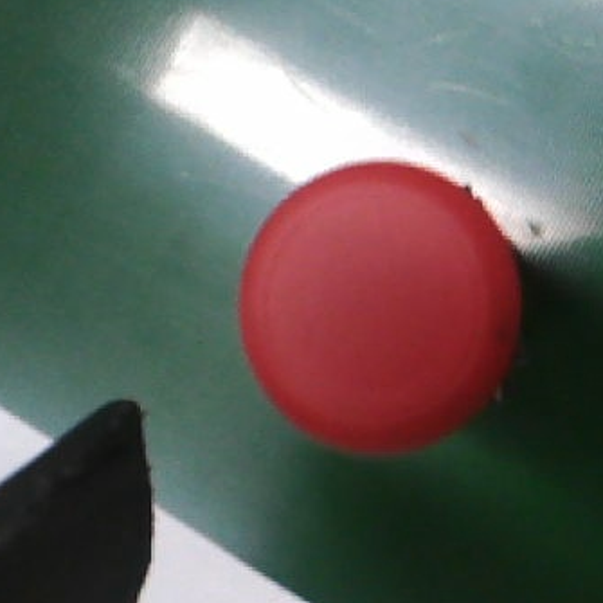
Prompt: Estimate the vertical offset, in the gripper's frame, from the end-effector axis to the red button.
Response: Up 0.022m.

Prompt: In the direction the gripper is pointing, how far off is the red button?
Response: 0.007m.

Prompt: Where does the red button sit laterally compared with the fingertips?
Response: Left 0.010m.

